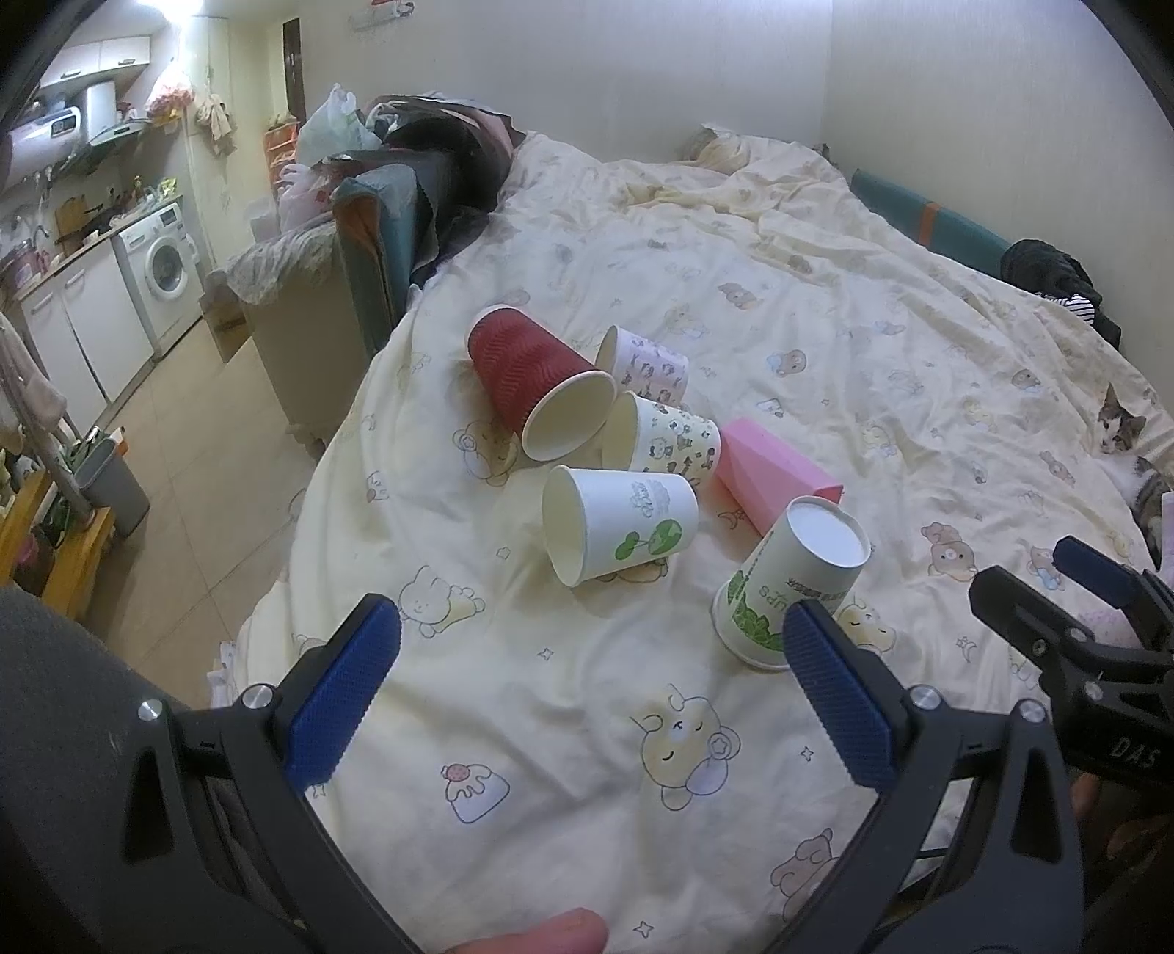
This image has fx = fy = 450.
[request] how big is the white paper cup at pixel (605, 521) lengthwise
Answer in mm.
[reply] Approximately 96 mm
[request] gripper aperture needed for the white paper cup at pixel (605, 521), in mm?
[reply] Approximately 58 mm
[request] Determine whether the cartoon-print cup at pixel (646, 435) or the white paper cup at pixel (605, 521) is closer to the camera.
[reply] The white paper cup
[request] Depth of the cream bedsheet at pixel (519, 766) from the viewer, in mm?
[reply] Approximately 168 mm
